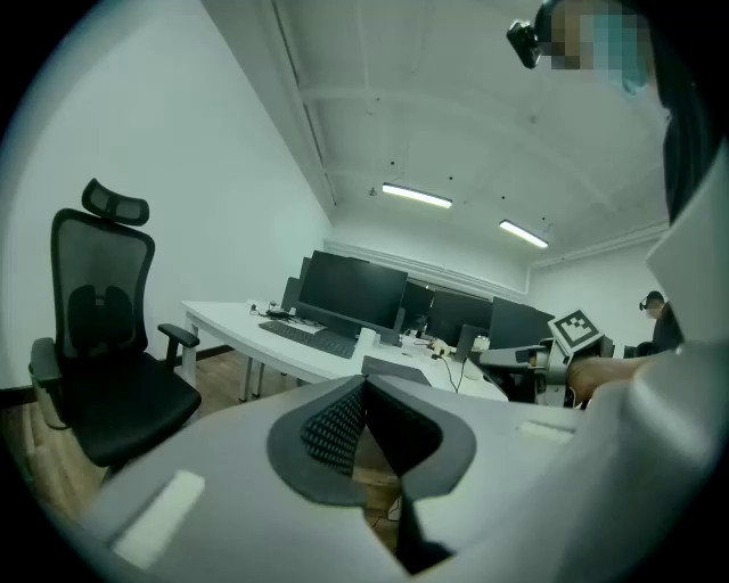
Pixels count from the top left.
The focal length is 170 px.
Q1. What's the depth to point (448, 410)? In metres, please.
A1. 0.060 m

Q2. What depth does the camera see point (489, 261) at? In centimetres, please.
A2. 368.1 cm

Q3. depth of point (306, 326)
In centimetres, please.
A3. 95.6 cm

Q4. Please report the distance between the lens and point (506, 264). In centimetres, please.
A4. 362.6 cm

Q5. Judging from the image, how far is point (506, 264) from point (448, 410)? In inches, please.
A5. 200.7 in

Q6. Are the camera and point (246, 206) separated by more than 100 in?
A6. nope

